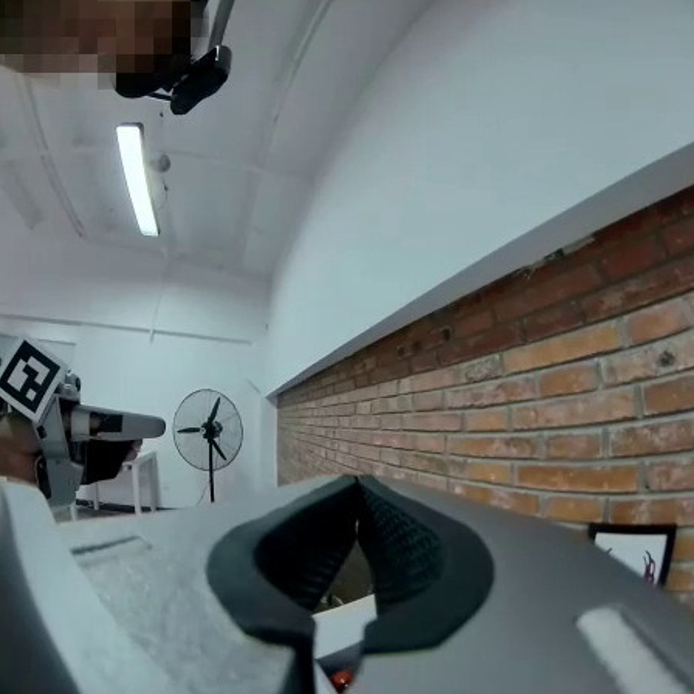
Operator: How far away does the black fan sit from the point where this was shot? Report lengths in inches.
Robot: 76.8
